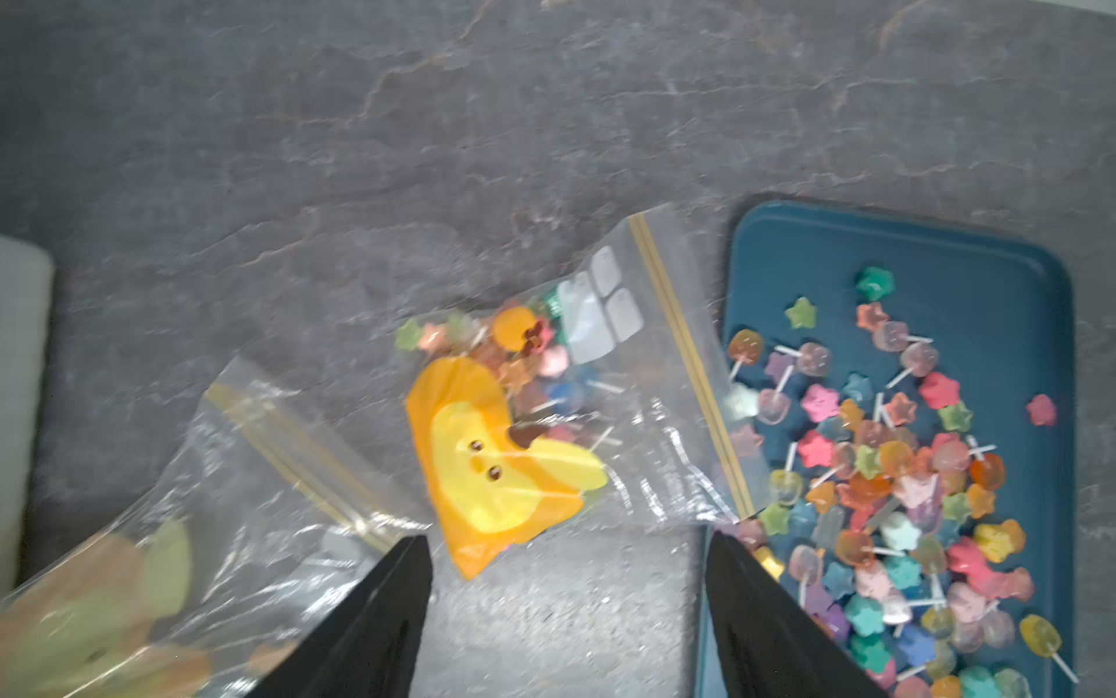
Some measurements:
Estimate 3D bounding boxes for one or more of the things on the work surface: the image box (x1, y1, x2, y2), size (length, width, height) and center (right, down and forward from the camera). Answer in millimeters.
- clear ziplock bag: [396, 205, 770, 578], [194, 173, 60], [6, 34, 252] mm

